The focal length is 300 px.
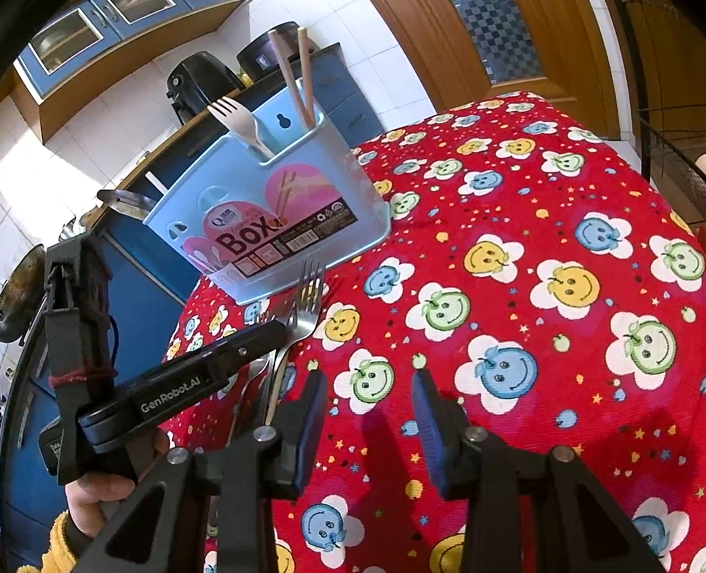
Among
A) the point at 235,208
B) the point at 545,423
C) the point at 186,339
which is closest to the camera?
the point at 545,423

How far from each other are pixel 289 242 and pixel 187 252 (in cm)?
10.9

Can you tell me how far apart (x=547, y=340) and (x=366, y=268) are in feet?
0.468

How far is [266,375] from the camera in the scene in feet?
0.710

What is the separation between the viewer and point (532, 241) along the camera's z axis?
0.520ft

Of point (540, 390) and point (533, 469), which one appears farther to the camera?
point (540, 390)

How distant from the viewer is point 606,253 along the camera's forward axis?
4.78 inches

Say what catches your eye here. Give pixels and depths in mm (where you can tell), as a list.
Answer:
- pale fork [236,120]: 209 mm
- yellow sleeve [55,561]
- box [280,198]: 213 mm

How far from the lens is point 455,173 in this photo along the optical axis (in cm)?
25.1

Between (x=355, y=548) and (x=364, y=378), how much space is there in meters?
0.097

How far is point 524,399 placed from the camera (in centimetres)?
10.9

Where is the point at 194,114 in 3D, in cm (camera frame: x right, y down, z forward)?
(-61.1, -66.1, 88.8)

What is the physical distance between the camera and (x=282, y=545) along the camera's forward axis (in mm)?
117

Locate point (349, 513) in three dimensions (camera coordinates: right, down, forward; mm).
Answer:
(-3, 111, 116)

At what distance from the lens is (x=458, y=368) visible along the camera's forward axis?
0.138m

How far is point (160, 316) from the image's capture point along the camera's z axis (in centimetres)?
61.7

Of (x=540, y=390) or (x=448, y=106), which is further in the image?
(x=448, y=106)

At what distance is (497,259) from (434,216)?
0.076 metres
